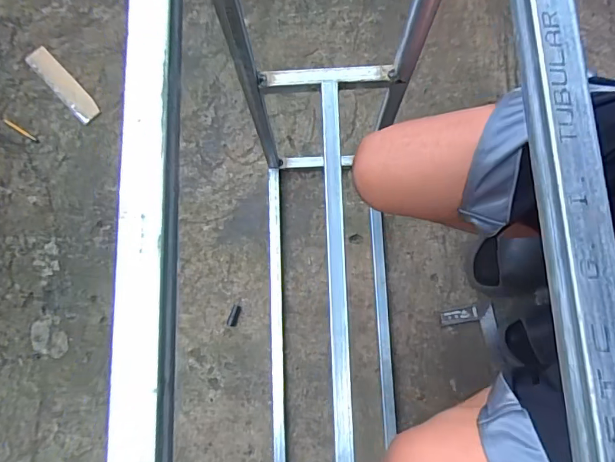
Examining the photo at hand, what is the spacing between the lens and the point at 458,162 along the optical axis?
0.446 m

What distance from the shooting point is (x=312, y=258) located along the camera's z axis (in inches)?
30.58

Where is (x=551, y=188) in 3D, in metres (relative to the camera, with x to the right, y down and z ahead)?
(0.106, -0.018, 0.184)

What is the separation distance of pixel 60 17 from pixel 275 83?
2.077ft

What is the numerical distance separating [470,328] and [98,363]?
0.659 metres

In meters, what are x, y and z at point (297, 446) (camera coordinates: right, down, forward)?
(-0.017, 0.366, 0.722)

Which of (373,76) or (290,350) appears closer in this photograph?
(373,76)

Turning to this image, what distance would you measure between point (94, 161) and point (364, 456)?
28.66 inches

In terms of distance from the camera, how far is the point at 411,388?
737mm

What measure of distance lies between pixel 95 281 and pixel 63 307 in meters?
0.071

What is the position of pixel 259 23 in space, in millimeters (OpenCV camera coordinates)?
(-98, -423, 868)

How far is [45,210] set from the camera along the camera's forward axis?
79.4 centimetres

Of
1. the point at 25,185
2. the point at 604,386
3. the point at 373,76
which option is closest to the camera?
the point at 604,386

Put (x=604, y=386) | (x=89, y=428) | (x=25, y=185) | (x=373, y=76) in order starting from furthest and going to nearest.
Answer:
1. (x=25, y=185)
2. (x=89, y=428)
3. (x=373, y=76)
4. (x=604, y=386)

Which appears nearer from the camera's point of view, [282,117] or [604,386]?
[604,386]

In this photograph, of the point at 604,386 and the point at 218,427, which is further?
the point at 218,427

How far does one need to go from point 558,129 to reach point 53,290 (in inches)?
32.66

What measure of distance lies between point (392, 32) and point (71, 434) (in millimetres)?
958

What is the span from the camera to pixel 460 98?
83.4cm

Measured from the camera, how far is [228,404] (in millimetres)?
734

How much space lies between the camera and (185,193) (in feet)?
2.620

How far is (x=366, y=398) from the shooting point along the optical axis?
734 mm

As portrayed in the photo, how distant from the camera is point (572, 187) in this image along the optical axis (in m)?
0.177
